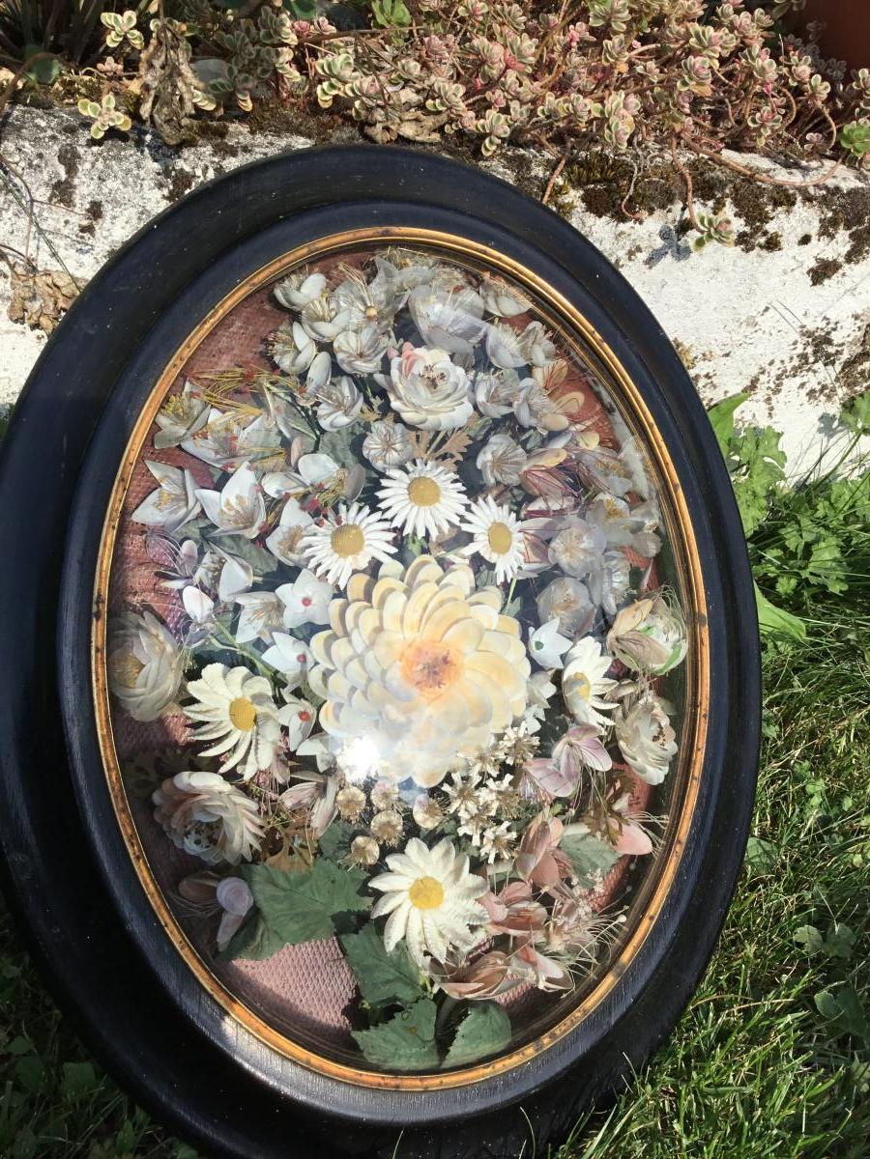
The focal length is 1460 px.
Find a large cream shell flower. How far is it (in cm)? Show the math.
Position in the image: (418, 668)
Opposite edges: (366, 769), (471, 572)
Span in the image = √((471 − 366)² + (769 − 572)²) = 223 px
Real span ≈ 10.5 cm
Distance from the camera = focal length × real span ÷ span in the image = 1460 × 10.5 ÷ 223 = 68.7 cm
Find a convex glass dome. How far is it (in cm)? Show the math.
Position in the image: (393, 660)
Opposite edges: (382, 242), (411, 1071)
Span in the image = √((411 − 382)² + (1071 − 242)²) = 830 px
Real span ≈ 39.5 cm
Distance from the camera = focal length × real span ÷ span in the image = 1460 × 39.5 ÷ 830 = 69.5 cm
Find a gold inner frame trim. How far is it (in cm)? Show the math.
Position in the image: (695, 655)
Opposite edges: (428, 1089), (434, 232)
Span in the image = √((434 − 428)² + (1089 − 232)²) = 857 px
Real span ≈ 42.7 cm
Distance from the camera = focal length × real span ÷ span in the image = 1460 × 42.7 ÷ 857 = 72.7 cm
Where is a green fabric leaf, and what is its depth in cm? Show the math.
Position in the image: (305, 899)
Opposite edges: (255, 900), (370, 898)
Span in the image = √((370 − 255)² + (900 − 898)²) = 115 px
Real span ≈ 5.2 cm
Distance from the camera = focal length × real span ÷ span in the image = 1460 × 5.2 ÷ 115 = 66.0 cm
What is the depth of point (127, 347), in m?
0.665
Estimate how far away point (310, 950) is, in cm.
66.4
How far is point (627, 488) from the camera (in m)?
0.776
